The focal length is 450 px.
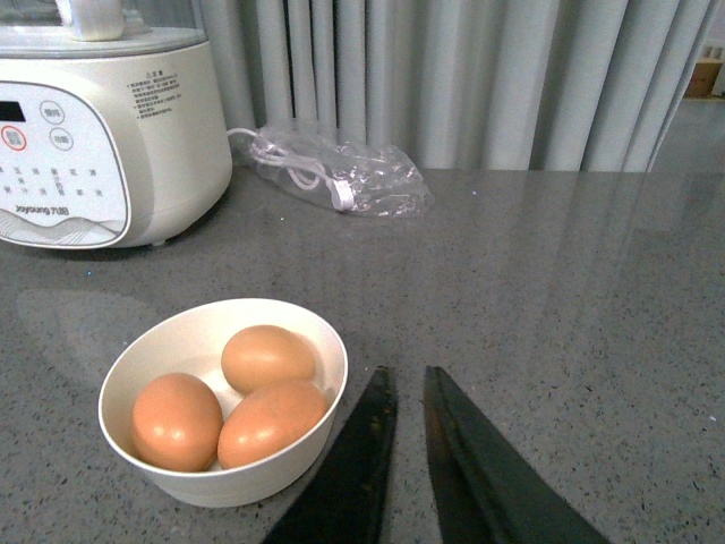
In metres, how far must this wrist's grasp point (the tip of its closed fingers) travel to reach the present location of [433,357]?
0.21

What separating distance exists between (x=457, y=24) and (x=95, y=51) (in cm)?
39.6

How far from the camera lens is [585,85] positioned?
56.4 cm

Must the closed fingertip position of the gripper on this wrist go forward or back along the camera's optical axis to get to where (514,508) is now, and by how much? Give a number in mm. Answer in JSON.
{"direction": "back", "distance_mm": 40}

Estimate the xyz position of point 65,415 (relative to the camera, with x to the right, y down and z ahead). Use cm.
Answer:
(-17.3, 8.0, 25.8)

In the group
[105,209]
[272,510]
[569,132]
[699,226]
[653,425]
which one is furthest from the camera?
[569,132]

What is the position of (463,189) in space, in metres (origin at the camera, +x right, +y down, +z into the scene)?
(0.126, -0.110, 0.566)

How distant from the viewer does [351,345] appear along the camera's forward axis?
1.027ft

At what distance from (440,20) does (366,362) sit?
1.465ft

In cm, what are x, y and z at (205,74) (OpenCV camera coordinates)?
(-14.9, -19.1, 42.2)

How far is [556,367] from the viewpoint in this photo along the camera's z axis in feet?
0.97

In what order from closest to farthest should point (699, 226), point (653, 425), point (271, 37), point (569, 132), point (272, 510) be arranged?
1. point (272, 510)
2. point (653, 425)
3. point (699, 226)
4. point (271, 37)
5. point (569, 132)

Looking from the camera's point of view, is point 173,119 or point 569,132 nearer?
point 173,119

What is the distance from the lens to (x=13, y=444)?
24.1cm

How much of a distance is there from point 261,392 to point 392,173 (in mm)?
328

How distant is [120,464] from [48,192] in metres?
0.24

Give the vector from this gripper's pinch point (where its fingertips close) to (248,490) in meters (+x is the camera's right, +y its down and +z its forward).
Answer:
(-0.058, 0.070, 0.095)

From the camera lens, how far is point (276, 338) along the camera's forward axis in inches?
9.81

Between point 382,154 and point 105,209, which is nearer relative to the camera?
point 105,209

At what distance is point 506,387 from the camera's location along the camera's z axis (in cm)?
28.0

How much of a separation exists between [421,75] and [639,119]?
293mm

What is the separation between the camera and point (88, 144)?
332 mm

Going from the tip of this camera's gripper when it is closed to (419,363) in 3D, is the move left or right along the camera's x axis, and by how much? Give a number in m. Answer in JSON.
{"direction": "right", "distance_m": 0.029}

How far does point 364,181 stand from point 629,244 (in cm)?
27.4

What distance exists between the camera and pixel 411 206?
490 mm

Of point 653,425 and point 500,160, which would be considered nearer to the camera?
point 653,425

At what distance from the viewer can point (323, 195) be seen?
0.53 m
